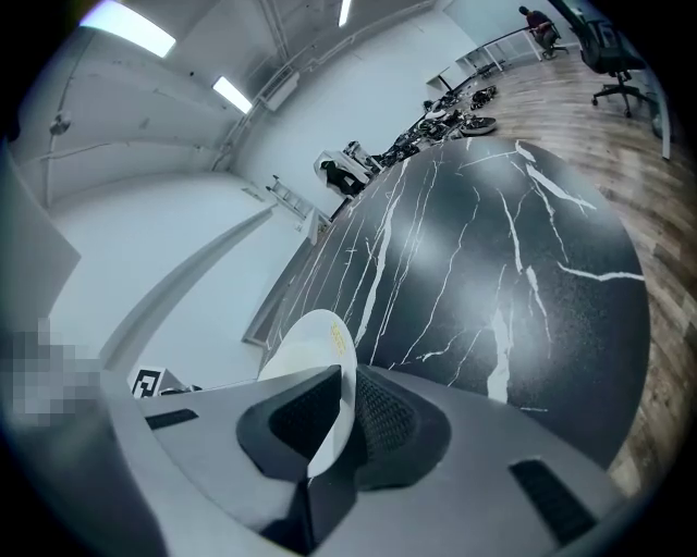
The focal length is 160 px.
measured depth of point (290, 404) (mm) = 63
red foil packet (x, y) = Not in frame
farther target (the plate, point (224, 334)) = point (224, 334)
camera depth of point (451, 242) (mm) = 150
